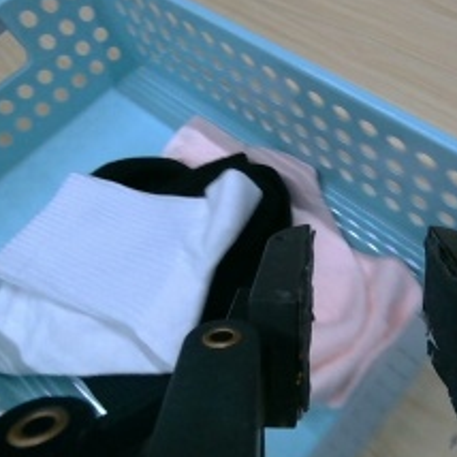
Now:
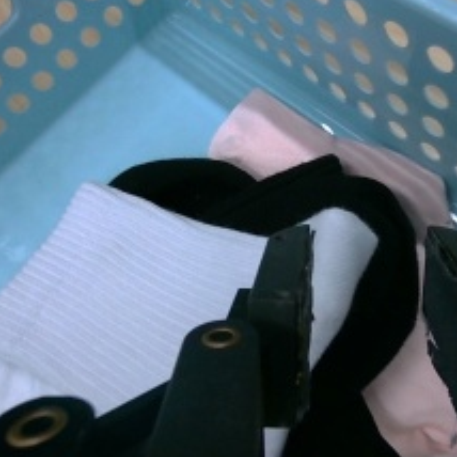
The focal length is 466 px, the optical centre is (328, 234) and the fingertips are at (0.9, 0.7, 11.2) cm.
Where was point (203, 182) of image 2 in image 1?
[156, 171]
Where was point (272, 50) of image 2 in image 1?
[207, 90]
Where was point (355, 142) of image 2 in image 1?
[260, 147]
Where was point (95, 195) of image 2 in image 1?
[79, 180]
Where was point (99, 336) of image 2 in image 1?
[81, 265]
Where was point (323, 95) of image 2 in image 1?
[239, 117]
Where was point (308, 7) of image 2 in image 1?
[223, 59]
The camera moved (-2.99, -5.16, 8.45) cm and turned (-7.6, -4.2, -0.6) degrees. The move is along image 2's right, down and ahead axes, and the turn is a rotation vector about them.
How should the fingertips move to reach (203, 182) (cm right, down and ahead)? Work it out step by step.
Same point in image 1: (156, 171)
Lens distortion: small
Corrected for the turn = (156, 171) rotated by (7.6, 4.2, 0.6) degrees = (191, 107)
Parallax in y = 107 - 182 = -75 px
Pixels from centre = 107 - 234 = -127 px
Depth = (focal length × move down - pixels from centre × move ahead) / parallax = (466 × (-5.16) - (-127) × 8.45) / (-75) = (-2404.56 - (-1073.15)) / (-75) = -1331.41 / (-75) = 17.8 cm
Right of the camera = (x - centre x) × depth / focal length = (203 - 328) × 17.8 / 466 = -4.8 cm
Down from the camera = (y - centre y) × depth / focal length = (182 - 234) × 17.8 / 466 = -2.0 cm
Offset = (right, down, depth) - fingertips = (-4.8, -2.0, 17.8) - (0.9, 0.7, 11.2) = (-5.7, -2.7, 6.6) cm
Between the fingers? no
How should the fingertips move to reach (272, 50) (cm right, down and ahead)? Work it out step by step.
Same point in image 1: (207, 90)
Lens distortion: small
Corrected for the turn = (207, 90) rotated by (7.6, 4.2, 0.6) degrees = (240, 21)
Parallax in x = 240 - 272 = -32 px
Pixels from centre = 240 - 328 = -88 px
Depth = (focal length × move right - pixels from centre × move ahead) / parallax = (466 × (-2.99) - (-88) × 8.45) / (-32) = (-1393.34 - (-743.6)) / (-32) = -649.74 / (-32) = 20.3 cm
Right of the camera = (x - centre x) × depth / focal length = (272 - 328) × 20.3 / 466 = -2.4 cm
Down from the camera = (y - centre y) × depth / focal length = (50 - 234) × 20.3 / 466 = -8.0 cm
Offset = (right, down, depth) - fingertips = (-2.4, -8.0, 20.3) - (0.9, 0.7, 11.2) = (-3.3, -8.7, 9.1) cm
Between the fingers? no
